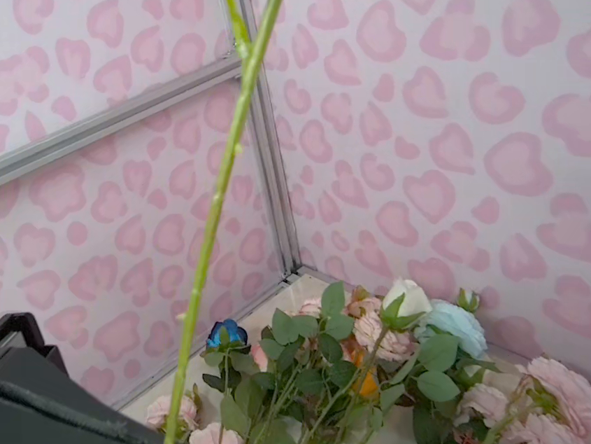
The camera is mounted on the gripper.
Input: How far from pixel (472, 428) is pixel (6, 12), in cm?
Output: It comes to 72.8 centimetres.
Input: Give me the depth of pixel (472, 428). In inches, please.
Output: Its depth is about 22.6 inches.
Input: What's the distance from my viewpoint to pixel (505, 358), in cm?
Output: Approximately 72.3 centimetres.
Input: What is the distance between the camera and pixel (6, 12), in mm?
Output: The camera is 543 millimetres from pixel (6, 12).
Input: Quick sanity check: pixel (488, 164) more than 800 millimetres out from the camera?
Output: Nope.
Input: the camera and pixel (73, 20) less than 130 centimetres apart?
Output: Yep.
